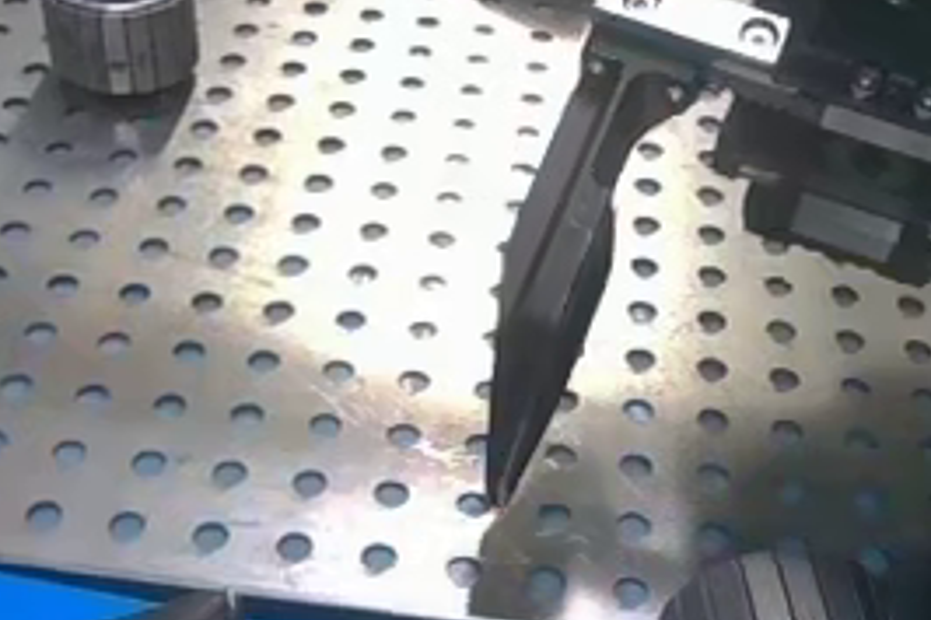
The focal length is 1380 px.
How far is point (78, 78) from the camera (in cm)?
33.6
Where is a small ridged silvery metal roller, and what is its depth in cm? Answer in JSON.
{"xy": [120, 1], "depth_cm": 34.3}
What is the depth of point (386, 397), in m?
0.278
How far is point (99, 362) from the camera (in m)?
0.278
